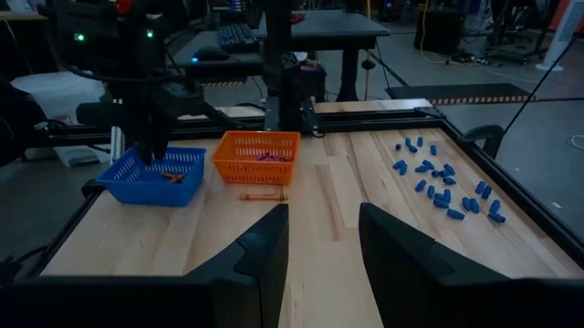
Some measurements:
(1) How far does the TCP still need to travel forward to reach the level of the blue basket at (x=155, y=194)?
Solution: 34.1 centimeters
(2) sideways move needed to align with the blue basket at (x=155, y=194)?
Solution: left by 23.8 centimeters
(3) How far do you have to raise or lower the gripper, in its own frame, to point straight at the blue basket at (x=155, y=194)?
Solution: down by 16.0 centimeters
